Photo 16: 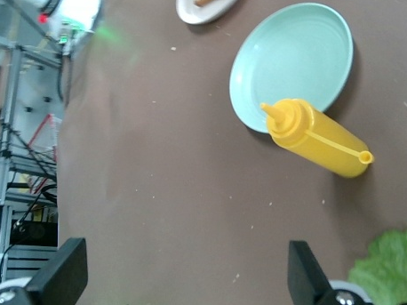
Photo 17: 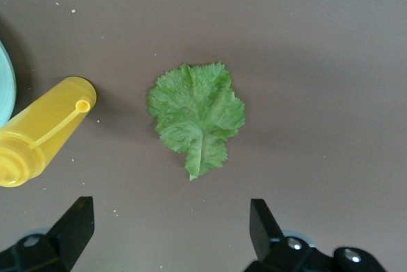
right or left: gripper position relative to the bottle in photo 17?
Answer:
Right
